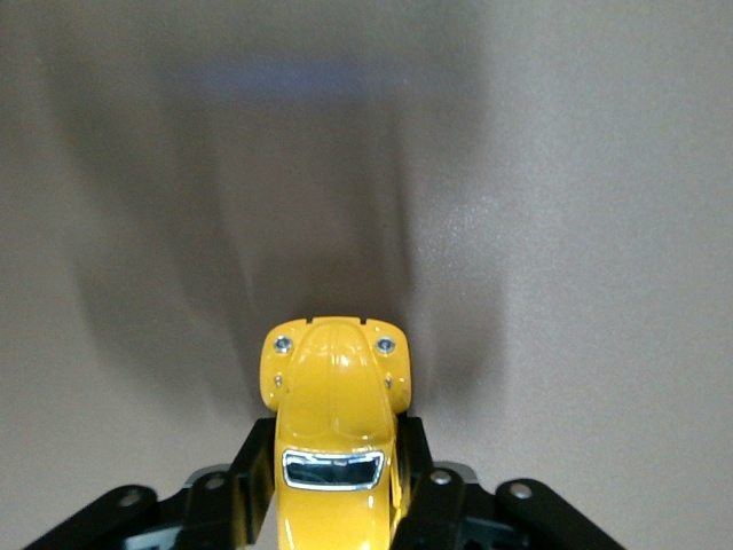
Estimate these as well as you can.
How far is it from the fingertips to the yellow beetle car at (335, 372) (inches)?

1.9

